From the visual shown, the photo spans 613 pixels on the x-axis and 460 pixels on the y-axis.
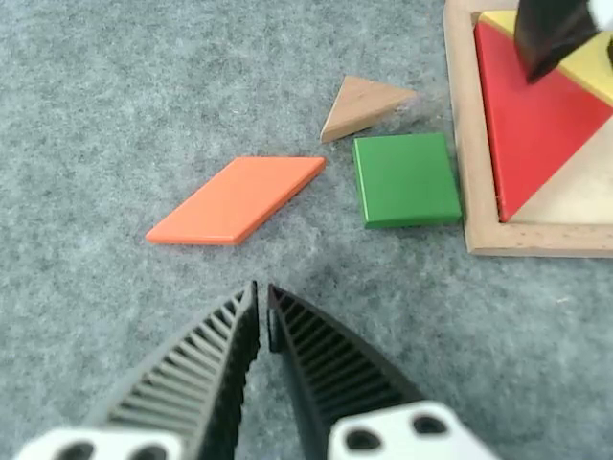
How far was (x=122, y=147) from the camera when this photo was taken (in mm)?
180

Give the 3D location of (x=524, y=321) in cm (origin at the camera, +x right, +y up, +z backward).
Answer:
(7.8, -3.3, -15.1)

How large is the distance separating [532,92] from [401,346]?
0.372ft

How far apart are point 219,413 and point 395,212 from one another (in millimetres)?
98

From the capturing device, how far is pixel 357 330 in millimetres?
144

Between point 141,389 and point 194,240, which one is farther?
point 194,240

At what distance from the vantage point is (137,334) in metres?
0.152

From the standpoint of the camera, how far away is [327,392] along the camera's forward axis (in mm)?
87

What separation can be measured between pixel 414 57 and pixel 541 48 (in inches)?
2.35

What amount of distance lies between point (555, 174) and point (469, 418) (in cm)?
9.6

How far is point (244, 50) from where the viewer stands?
0.201 metres

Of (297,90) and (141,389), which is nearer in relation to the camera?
(141,389)

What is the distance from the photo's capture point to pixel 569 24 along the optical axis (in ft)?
0.443

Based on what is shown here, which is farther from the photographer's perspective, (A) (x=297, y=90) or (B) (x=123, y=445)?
(A) (x=297, y=90)

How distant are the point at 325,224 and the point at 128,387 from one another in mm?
97

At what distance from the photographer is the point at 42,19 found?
204 millimetres

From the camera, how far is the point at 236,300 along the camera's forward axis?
0.118 meters

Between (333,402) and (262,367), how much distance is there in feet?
0.198

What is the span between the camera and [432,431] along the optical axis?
75 millimetres

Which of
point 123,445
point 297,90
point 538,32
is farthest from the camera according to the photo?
point 297,90

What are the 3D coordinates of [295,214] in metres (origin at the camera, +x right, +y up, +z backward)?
(-0.001, 0.004, -0.168)

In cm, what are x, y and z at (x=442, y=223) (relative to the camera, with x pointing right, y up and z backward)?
(5.5, 0.0, -16.5)

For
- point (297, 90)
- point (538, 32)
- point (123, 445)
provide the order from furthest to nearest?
point (297, 90), point (538, 32), point (123, 445)
